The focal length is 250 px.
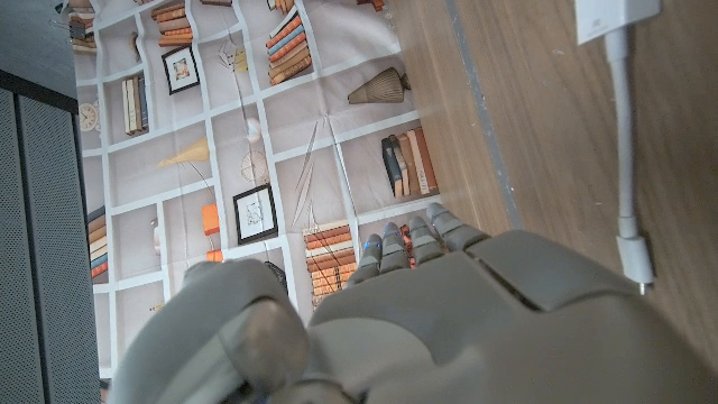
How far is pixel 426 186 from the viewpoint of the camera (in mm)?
506

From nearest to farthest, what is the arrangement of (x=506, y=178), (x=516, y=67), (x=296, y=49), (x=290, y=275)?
(x=516, y=67) < (x=506, y=178) < (x=290, y=275) < (x=296, y=49)

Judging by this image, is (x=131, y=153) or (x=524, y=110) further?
(x=131, y=153)

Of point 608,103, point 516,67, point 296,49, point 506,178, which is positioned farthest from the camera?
point 296,49

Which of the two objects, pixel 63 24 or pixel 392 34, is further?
pixel 63 24

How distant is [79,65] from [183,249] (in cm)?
61.7

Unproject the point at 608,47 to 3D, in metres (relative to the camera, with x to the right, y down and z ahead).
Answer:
(0.111, -0.064, 0.109)

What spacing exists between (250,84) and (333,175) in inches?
11.69

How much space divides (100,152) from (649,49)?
3.178 ft

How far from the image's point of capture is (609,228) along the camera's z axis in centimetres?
13.5

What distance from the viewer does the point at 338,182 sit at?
0.535 metres

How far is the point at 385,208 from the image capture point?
0.514m

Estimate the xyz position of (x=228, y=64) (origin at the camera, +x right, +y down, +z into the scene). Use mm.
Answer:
(-310, -327, 618)

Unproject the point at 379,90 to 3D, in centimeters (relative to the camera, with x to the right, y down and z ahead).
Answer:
(5.7, -23.3, 53.7)

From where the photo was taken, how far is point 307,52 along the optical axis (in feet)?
1.905

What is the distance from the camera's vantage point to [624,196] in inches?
4.75

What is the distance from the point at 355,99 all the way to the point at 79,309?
153.4 cm

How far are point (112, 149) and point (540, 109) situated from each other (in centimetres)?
90.3

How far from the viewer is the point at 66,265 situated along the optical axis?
3.718ft

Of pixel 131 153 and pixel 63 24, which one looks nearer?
pixel 131 153

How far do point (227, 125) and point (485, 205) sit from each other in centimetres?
57.9

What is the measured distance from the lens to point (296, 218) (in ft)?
1.777

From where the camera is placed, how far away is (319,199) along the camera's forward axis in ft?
1.765
